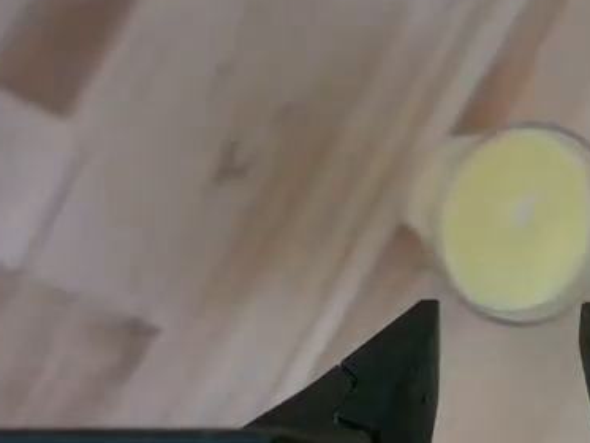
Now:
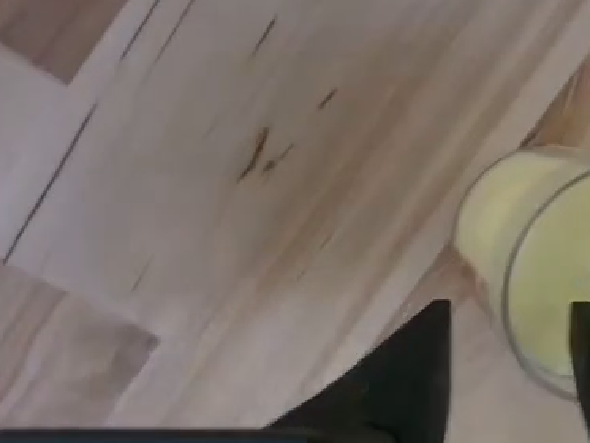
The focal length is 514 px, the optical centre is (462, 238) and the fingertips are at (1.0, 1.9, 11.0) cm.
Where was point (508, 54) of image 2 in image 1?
[430, 61]
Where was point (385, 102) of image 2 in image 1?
[333, 109]
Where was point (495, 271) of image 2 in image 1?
[428, 226]
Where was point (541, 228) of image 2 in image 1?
[458, 189]
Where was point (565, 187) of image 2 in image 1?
[472, 151]
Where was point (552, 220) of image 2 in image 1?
[467, 182]
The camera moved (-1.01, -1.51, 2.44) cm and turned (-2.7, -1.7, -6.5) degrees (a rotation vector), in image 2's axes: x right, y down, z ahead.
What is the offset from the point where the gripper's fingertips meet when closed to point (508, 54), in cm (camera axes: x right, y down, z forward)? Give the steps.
Match in image 1: (430, 61)
Lens distortion: small
With the camera's turn undone = (430, 61) rotated by (2.7, 1.7, 6.5) degrees = (467, 32)
Parallax in x = 467 - 508 = -41 px
Pixels from centre = 467 - 462 = 5 px
Depth = (focal length * move right - pixels from centre * move ahead) / parallax = (514 * (-1.01) - 5 * 2.44) / (-41) = (-519.14 - 12.2) / (-41) = -531.34 / (-41) = 13.0 cm
Right of the camera = (x - centre x) * depth / focal length = (508 - 462) * 13.0 / 514 = 1.2 cm
Down from the camera = (y - centre y) * depth / focal length = (54 - 238) * 13.0 / 514 = -4.7 cm
From the fingertips = (right, down, depth) - fingertips = (1.2, -4.7, 13.0) - (1.0, 1.9, 11.0) = (0.2, -6.6, 2.0) cm
Between the fingers? no
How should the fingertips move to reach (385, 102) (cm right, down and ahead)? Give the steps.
Match in image 1: (333, 109)
Lens distortion: small
With the camera's turn undone = (333, 109) rotated by (2.7, 1.7, 6.5) degrees = (364, 71)
Parallax in y = 71 - 102 = -31 px
Pixels from centre = 71 - 238 = -167 px
Depth = (focal length * move down - pixels from centre * move ahead) / parallax = (514 * (-1.51) - (-167) * 2.44) / (-31) = (-776.14 - (-407.48)) / (-31) = -368.66 / (-31) = 11.9 cm
Right of the camera = (x - centre x) * depth / focal length = (385 - 462) * 11.9 / 514 = -1.8 cm
Down from the camera = (y - centre y) * depth / focal length = (102 - 238) * 11.9 / 514 = -3.1 cm
From the fingertips = (right, down, depth) - fingertips = (-1.8, -3.1, 11.9) - (1.0, 1.9, 11.0) = (-2.8, -5.0, 0.9) cm
Between the fingers? no
